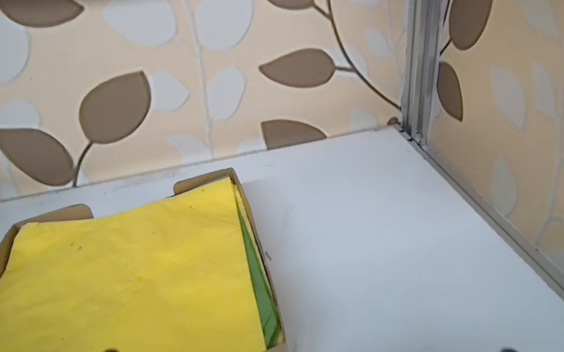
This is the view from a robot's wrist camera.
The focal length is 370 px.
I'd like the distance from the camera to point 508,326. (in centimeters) Roughly 27.4 cm from the viewpoint.
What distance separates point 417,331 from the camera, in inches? Approximately 11.1 in.
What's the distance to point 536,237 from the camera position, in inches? I'd estimate 15.4 in.
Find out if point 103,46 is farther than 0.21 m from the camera yep
